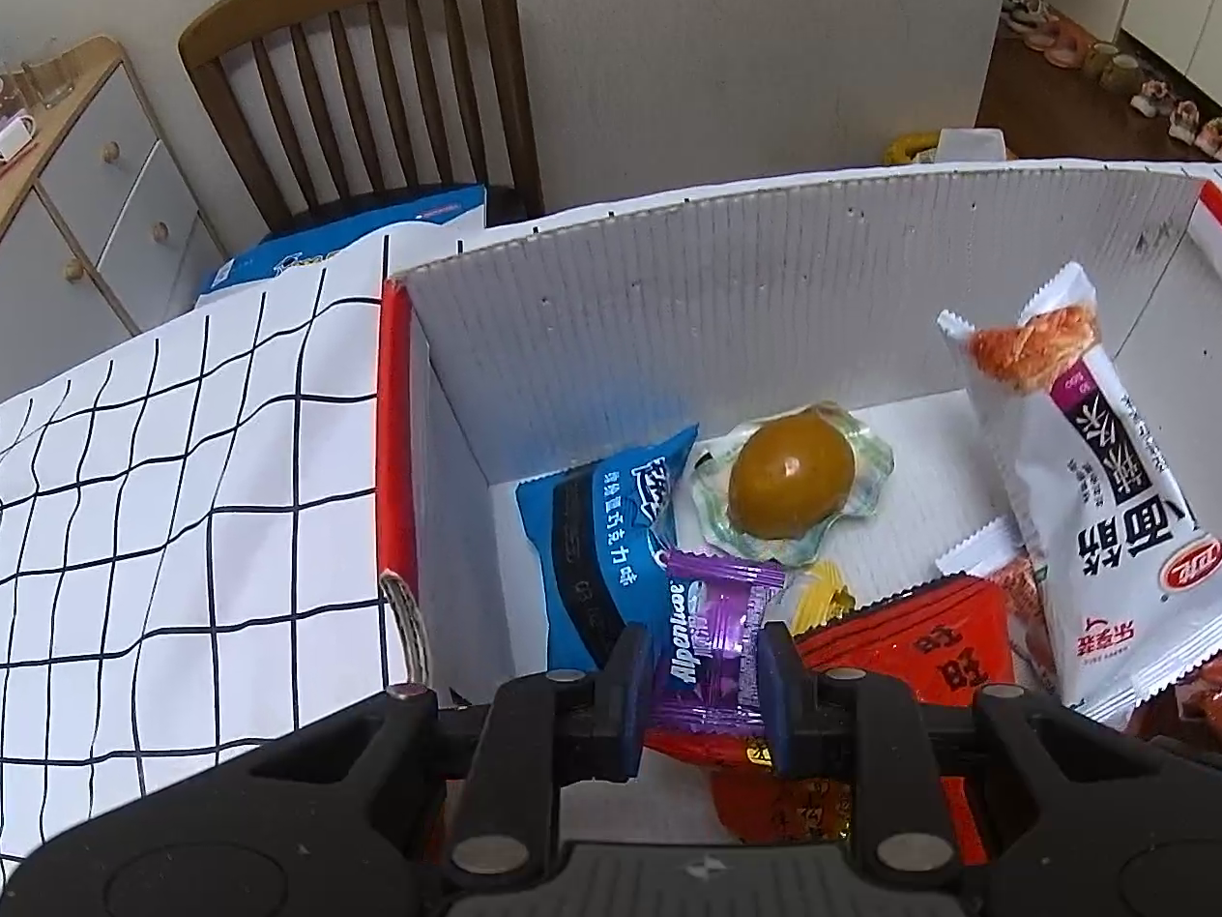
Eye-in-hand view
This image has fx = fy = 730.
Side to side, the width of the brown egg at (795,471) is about 4.6 cm.
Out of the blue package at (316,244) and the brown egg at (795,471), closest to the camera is the brown egg.
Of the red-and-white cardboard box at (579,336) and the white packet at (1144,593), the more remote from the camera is the red-and-white cardboard box.
